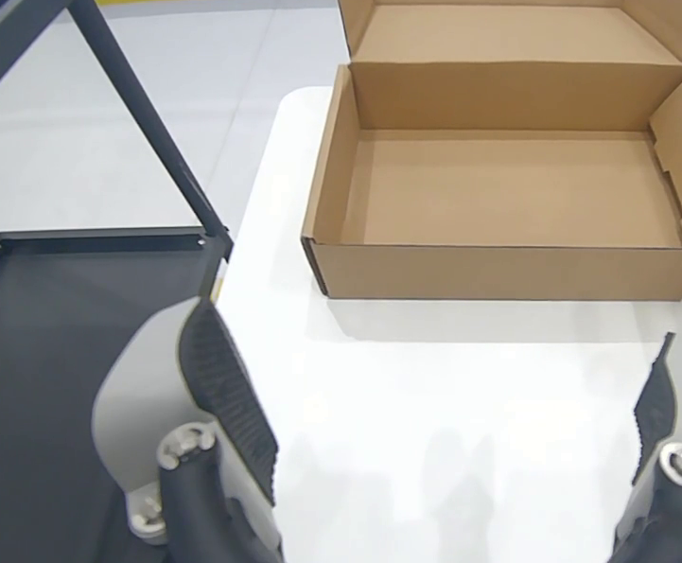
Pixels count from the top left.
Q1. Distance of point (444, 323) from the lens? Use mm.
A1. The camera is 318mm from point (444, 323).

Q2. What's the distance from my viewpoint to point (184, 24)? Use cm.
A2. It's roughly 159.6cm from the lens.

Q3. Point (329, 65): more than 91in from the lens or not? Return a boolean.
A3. false

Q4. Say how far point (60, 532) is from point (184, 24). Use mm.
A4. Around 1581mm, point to point.

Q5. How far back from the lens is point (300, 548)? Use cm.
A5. About 25.0cm from the camera.

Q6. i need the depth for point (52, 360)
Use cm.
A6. About 59.7cm from the camera.

